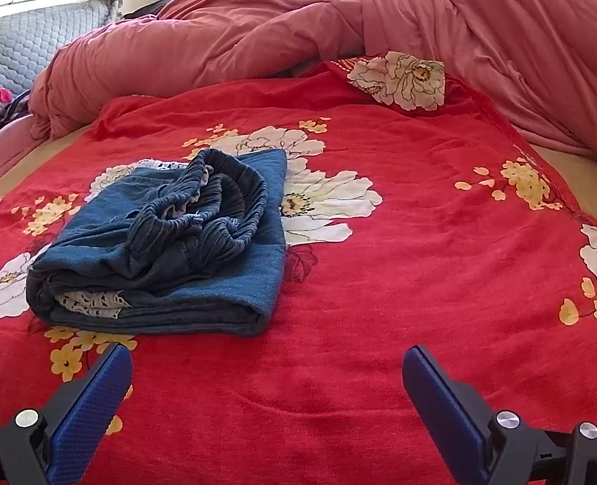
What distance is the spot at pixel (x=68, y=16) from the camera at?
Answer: The spot at pixel (x=68, y=16) sits about 1.173 metres away.
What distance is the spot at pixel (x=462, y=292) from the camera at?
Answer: The spot at pixel (x=462, y=292) sits about 0.190 metres away.
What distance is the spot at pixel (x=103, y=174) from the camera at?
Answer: The spot at pixel (x=103, y=174) sits about 0.425 metres away.
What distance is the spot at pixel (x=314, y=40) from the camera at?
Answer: The spot at pixel (x=314, y=40) sits about 0.517 metres away.
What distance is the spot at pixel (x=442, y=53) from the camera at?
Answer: The spot at pixel (x=442, y=53) sits about 0.471 metres away.
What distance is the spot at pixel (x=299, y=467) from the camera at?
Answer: The spot at pixel (x=299, y=467) sits about 0.122 metres away.
